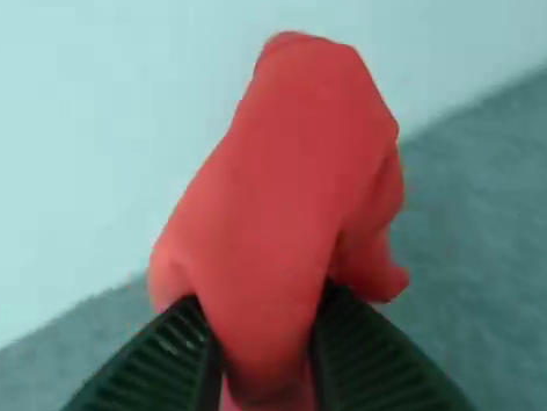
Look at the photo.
What's the range from the camera to point 458,247 (inches)?
Answer:
Approx. 18.0 inches
What's the range from the camera to point 387,7 (inches)?
Answer:
Approx. 18.3 inches
What's the range from the camera to point 15,226 (inches)?
Answer:
Approx. 19.2 inches
What's the range from the camera to point 72,22 (inches)?
Answer:
Approx. 16.1 inches
What's the range from the camera to point 432,409 (inches)?
Answer:
Approx. 3.3 inches
What's the range from the camera to point 356,7 (inches)?
Answer:
Approx. 17.9 inches
Depth reading at point 478,138 (inches)?
Answer:
Approx. 21.1 inches
